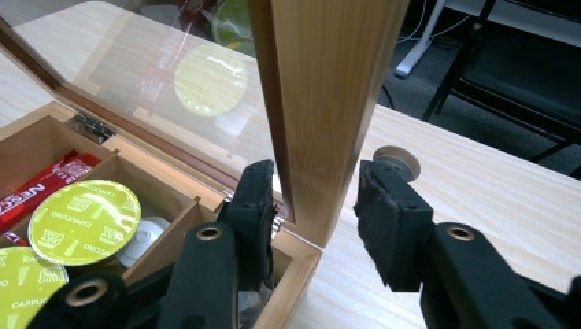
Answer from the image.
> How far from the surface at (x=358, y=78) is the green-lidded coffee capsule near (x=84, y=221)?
It's about 17.2 cm.
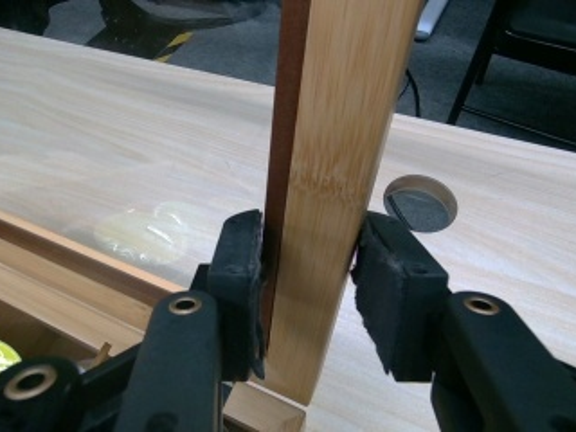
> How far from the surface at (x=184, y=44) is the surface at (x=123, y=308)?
It's about 157.4 cm.
